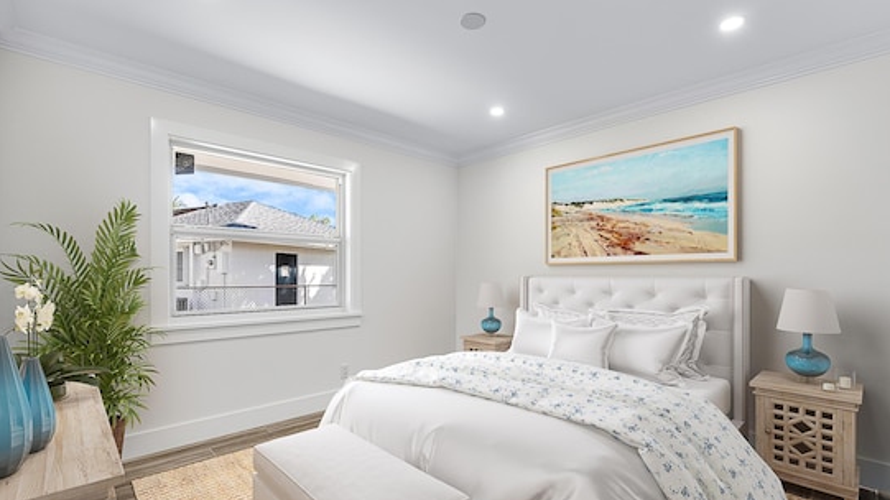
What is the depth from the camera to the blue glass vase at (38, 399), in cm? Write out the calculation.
Opposite edges: (31, 356), (43, 450)
Physical size across the view ~ 29.8 cm
Apparent size = sqrt((43 - 31)**2 + (450 - 356)**2) = 95 px
Focal length ~ 440 px
Distance from the camera = focal length * physical size / apparent size = 440 * 29.8 / 95 = 138.0 cm
